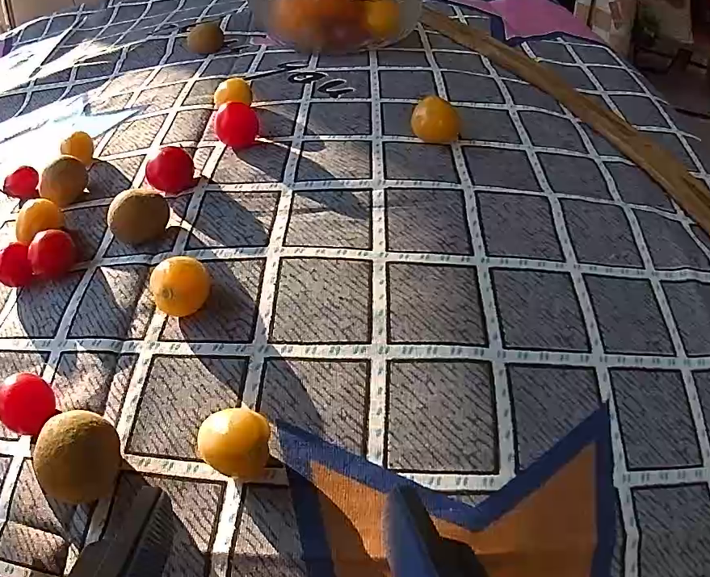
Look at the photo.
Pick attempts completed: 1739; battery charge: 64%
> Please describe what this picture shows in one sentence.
The picture shows red, yellow-orange and brown round fruit-like objects scattered on a sunlit grey checked cloth, with a clear container of similar objects at the far side and dark gripper fingers at the bottom edge.
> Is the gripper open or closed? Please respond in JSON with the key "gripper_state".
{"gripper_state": "open"}
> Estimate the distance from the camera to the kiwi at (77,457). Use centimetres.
11.1
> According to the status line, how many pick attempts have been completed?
A total of 1739 pick attempts have been completed.
